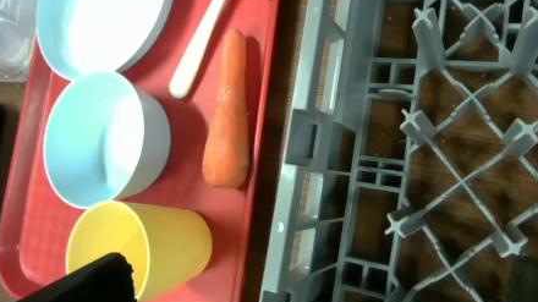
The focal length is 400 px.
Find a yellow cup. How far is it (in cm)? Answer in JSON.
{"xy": [160, 235], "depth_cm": 26.7}
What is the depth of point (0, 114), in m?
0.455
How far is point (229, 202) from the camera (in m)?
0.328
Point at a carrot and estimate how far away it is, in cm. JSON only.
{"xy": [226, 154], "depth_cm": 29.8}
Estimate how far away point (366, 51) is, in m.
0.278
